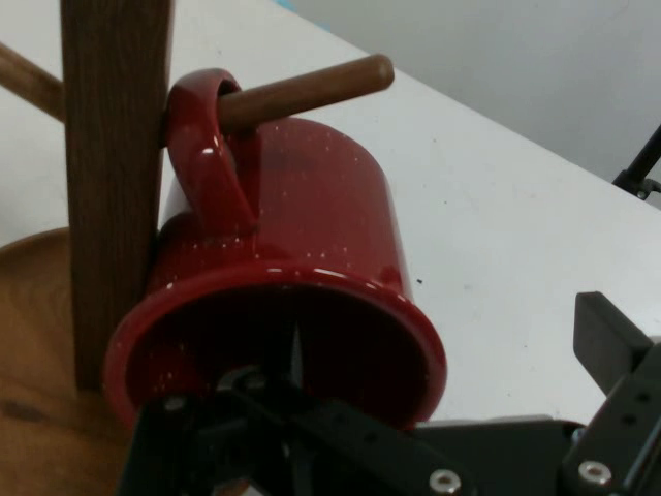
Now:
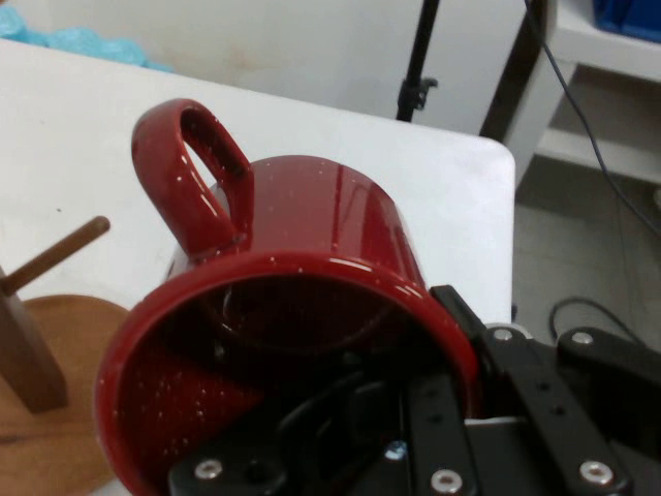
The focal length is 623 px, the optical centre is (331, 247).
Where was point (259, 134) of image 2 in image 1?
[470, 156]
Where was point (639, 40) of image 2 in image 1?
out of view
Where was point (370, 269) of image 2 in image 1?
moved
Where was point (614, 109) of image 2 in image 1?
out of view
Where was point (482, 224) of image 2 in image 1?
out of view
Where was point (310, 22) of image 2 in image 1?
[502, 97]
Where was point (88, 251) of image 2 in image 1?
hidden
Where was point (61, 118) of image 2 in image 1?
[244, 60]
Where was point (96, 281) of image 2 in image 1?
hidden
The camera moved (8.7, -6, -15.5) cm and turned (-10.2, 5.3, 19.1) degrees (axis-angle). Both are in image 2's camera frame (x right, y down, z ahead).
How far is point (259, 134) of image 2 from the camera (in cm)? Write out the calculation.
Match in image 1: (470, 156)
Lens distortion: small
Without the rotation = (470, 156) rotated by (10.2, -5.3, -19.1) degrees = (359, 9)
Shift in y = 9 − 134 = -125 px
Pixels from centre = 9 − 247 = -238 px
Depth = (focal length × move down − pixels from centre × move ahead) ÷ shift = (623 × (-6) − (-238) × (-15.5)) ÷ (-125) = (-3738 − 3689) ÷ (-125) = -7427 ÷ (-125) = 59.4 cm
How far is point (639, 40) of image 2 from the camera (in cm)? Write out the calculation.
Match in image 1: out of view, so can't triangulate
Depth ≈ 97.4 cm
